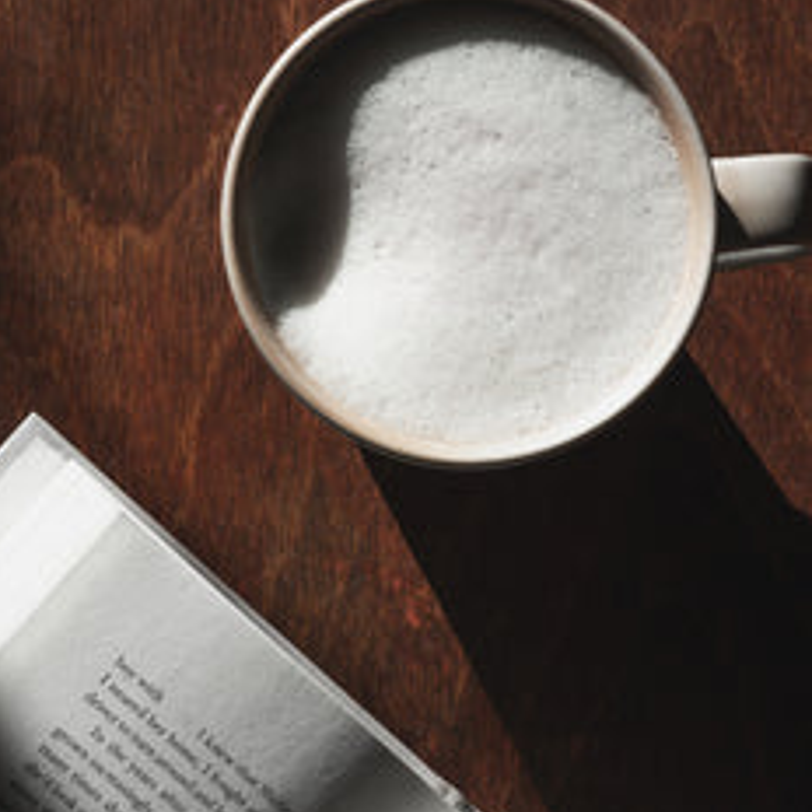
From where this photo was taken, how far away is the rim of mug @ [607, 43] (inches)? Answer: I'd say 21.5 in.
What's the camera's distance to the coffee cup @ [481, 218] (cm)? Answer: Around 54.8 cm.
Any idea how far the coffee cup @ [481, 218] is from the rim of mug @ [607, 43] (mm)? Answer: About 43 mm.
